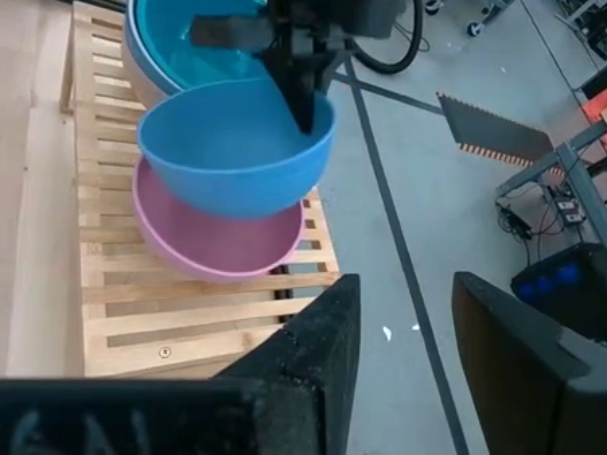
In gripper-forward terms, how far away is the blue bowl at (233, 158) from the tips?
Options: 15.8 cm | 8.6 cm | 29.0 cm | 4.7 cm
29.0 cm
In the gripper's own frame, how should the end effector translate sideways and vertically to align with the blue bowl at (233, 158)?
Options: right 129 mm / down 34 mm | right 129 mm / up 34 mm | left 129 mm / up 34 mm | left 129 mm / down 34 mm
left 129 mm / down 34 mm
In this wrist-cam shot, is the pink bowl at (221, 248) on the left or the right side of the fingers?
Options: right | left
left
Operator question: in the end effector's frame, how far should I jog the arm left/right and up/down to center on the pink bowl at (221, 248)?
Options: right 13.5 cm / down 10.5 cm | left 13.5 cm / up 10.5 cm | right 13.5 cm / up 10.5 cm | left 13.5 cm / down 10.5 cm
left 13.5 cm / down 10.5 cm
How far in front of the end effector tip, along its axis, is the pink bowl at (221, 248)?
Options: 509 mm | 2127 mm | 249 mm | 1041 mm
249 mm
